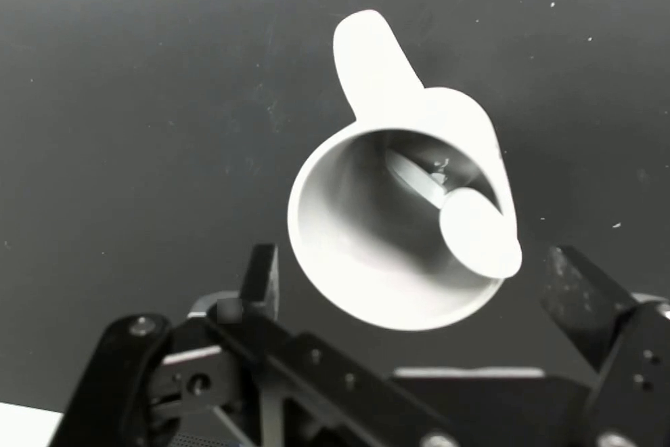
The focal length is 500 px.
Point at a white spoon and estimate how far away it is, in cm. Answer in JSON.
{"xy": [478, 234], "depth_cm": 18.4}
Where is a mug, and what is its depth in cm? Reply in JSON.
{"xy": [380, 265], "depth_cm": 23.6}
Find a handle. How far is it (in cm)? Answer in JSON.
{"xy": [380, 80], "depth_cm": 19.7}
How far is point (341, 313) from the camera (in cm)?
36.7
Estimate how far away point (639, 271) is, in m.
0.288
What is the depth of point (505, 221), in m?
0.176
